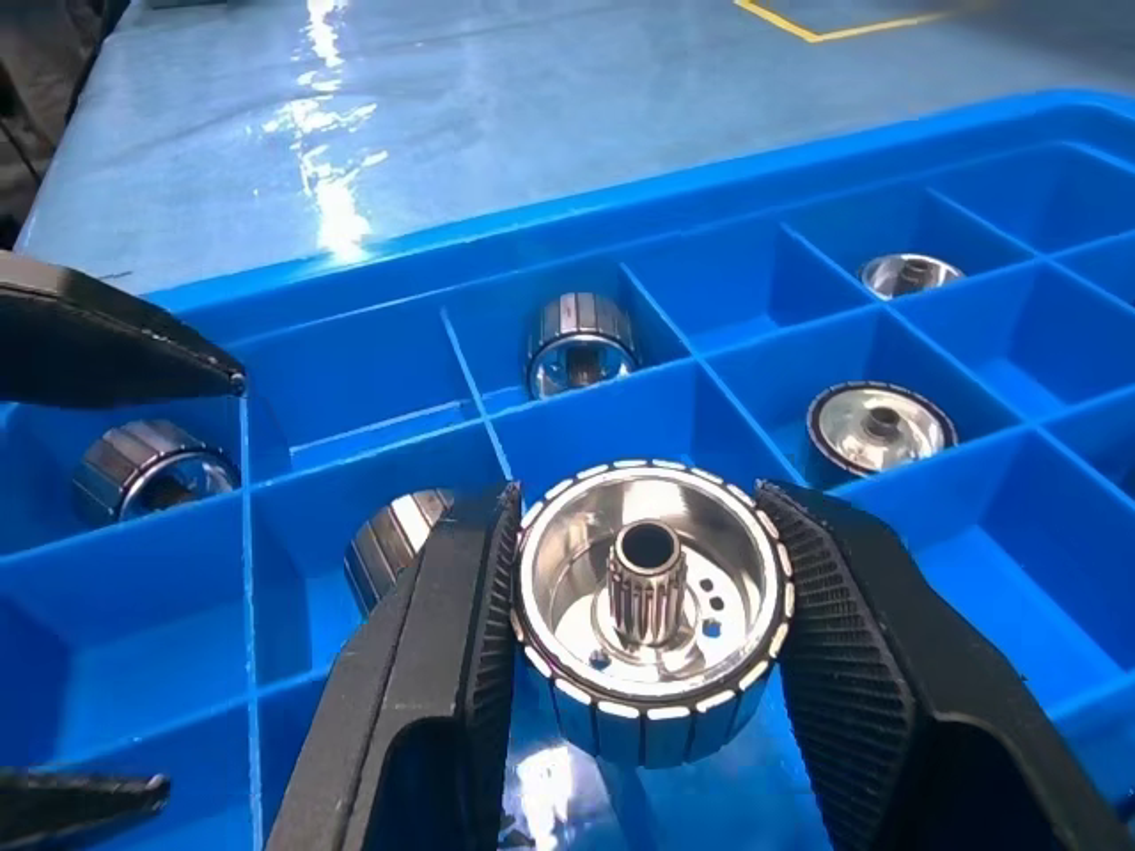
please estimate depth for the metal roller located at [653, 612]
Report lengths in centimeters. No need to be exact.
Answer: Depth: 8 cm.
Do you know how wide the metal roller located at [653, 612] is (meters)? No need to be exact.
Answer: I'd put it at 0.03 m.
